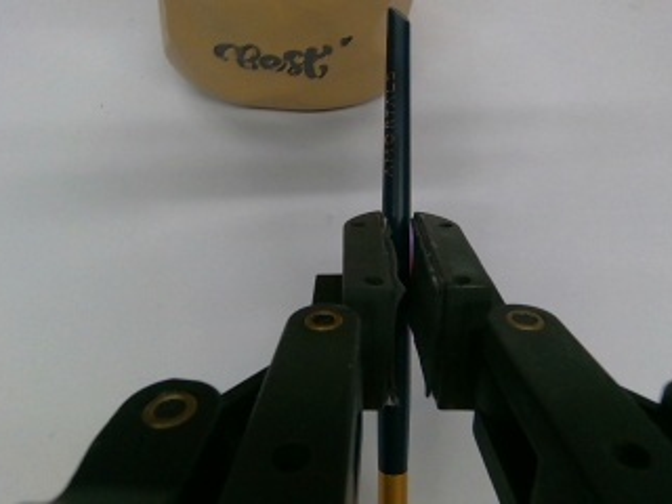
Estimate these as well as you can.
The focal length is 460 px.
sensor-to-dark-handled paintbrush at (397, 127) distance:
0.10 metres
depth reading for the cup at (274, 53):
0.13 metres
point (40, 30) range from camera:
0.17 metres
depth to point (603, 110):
0.16 metres
